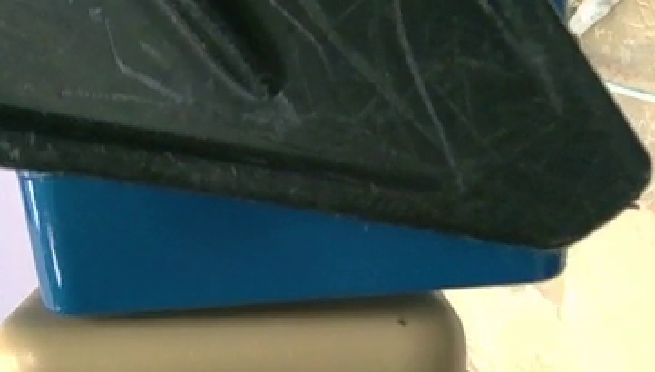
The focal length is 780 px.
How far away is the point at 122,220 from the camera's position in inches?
3.29

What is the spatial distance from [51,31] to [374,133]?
0.031 metres

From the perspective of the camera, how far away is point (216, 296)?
0.087 meters

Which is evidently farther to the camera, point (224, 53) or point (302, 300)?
point (302, 300)

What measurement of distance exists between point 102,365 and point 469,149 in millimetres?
48

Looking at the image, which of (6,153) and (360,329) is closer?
(6,153)

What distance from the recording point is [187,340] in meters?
0.089

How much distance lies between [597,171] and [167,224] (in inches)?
1.74

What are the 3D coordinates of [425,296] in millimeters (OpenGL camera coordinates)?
(12, -14, -95)

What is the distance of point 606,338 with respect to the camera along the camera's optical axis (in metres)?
0.376

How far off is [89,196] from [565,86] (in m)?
0.049

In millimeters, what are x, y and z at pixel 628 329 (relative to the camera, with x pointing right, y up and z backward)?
(139, -67, -364)

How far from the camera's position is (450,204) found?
75mm

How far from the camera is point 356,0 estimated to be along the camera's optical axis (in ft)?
0.232

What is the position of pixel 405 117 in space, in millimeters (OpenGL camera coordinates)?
(7, 6, -73)

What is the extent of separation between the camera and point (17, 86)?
7.0cm

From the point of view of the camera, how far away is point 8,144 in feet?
0.228

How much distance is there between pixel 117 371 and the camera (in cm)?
8.8

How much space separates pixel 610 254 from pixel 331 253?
1.018 feet

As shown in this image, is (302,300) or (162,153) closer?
(162,153)
